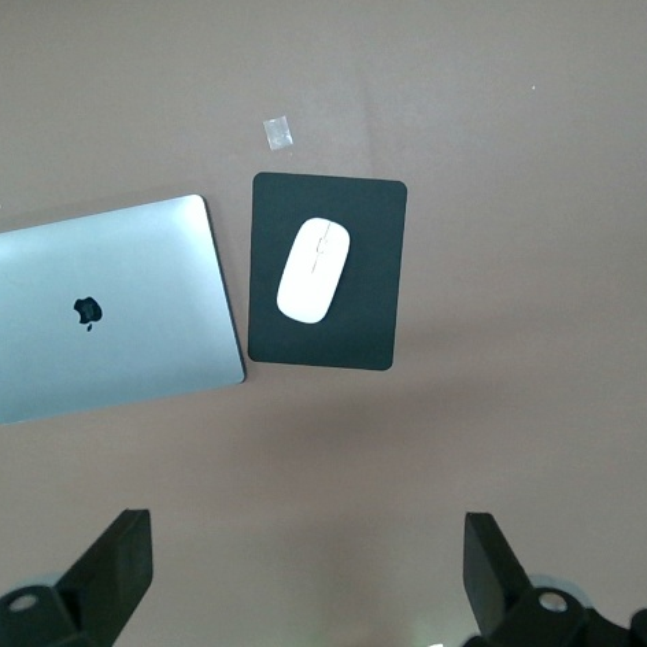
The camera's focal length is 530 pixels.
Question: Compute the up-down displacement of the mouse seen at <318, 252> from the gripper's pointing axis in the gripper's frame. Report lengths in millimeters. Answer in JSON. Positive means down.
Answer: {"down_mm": -102}

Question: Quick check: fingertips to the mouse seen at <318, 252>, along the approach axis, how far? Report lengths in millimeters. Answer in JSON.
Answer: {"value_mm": 415}

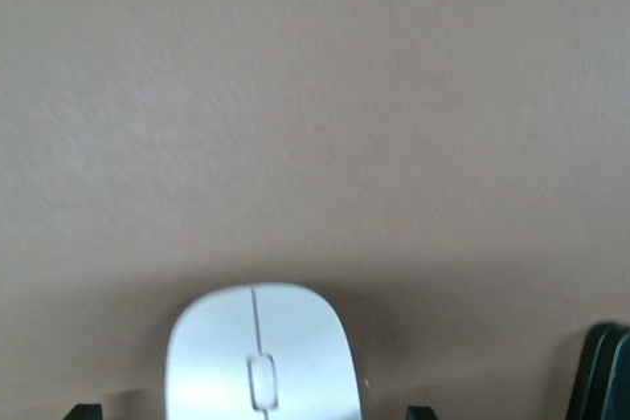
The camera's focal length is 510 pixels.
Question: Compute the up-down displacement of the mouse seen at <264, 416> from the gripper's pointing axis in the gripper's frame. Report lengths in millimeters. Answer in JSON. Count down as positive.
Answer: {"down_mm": -8}

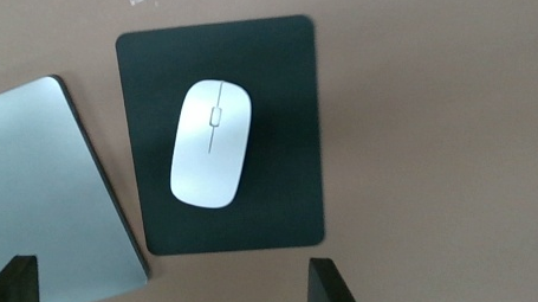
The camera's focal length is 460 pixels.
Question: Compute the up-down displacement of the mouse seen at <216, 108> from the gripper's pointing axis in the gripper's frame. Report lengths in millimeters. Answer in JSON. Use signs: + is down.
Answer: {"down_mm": -32}

